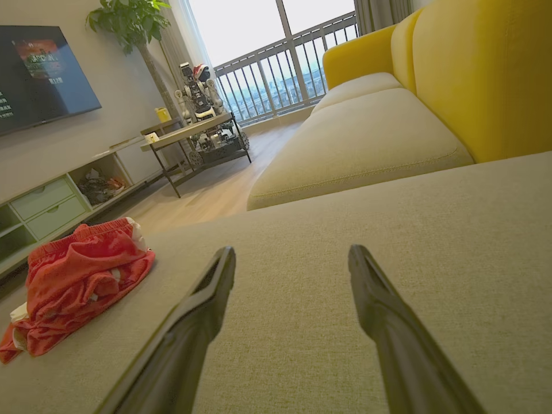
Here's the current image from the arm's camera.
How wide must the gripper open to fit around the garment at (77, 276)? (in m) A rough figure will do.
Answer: 0.12
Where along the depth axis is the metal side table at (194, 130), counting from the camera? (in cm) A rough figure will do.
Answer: 211
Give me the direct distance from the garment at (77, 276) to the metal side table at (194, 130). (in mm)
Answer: 1965
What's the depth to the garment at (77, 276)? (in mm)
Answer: 369
